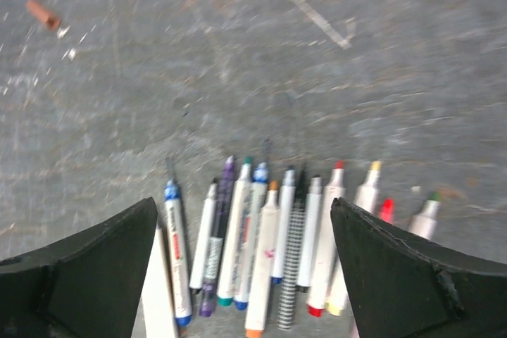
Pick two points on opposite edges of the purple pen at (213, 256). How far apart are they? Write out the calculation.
Actual size ≈ 12.1 cm
Edge pixels: (205, 316), (229, 156)
Size in the image = √((229 - 205)² + (316 - 156)²) = 162 px
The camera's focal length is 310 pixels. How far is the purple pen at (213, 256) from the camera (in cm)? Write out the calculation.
Distance from the camera = focal length · actual size / size in the image = 310 · 12.1 / 162 = 23.2 cm
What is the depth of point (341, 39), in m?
0.24
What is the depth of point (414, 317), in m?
0.08
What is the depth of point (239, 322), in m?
0.23
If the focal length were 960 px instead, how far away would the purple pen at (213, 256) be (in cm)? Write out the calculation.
Distance from the camera = focal length · actual size / size in the image = 960 · 12.1 / 162 = 71.7 cm
